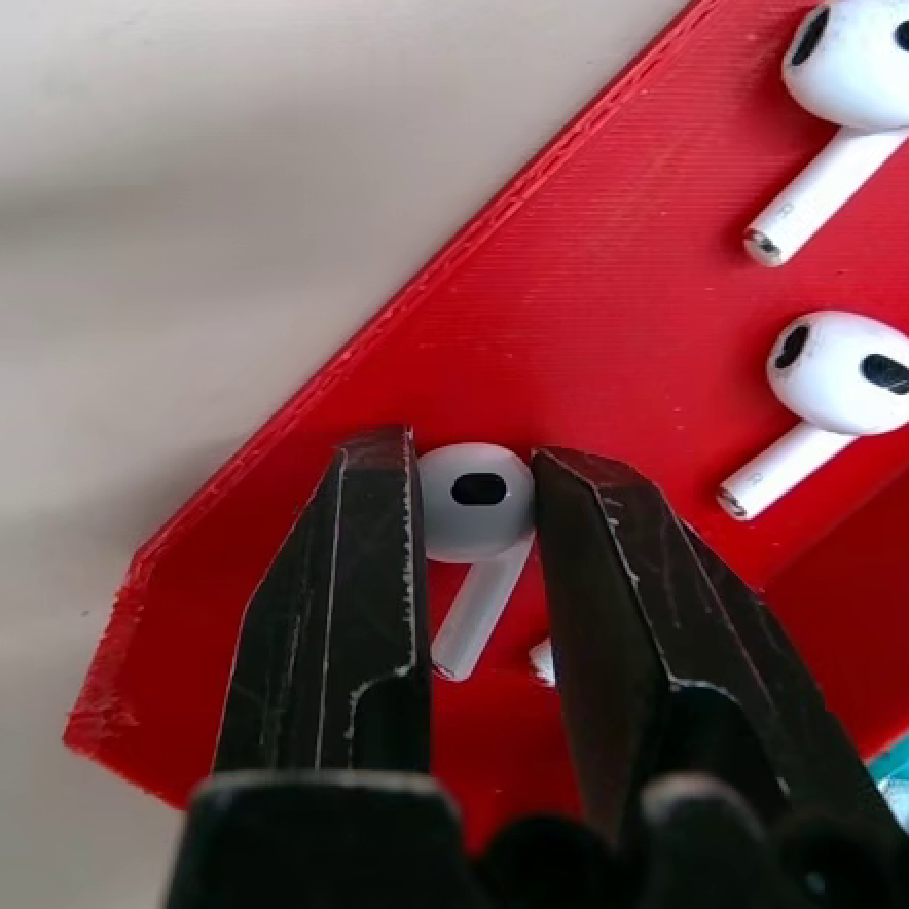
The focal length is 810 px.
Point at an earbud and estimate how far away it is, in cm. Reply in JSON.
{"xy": [879, 60], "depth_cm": 8.3}
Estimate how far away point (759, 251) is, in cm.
9.8
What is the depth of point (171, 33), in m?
0.088
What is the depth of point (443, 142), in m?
0.095
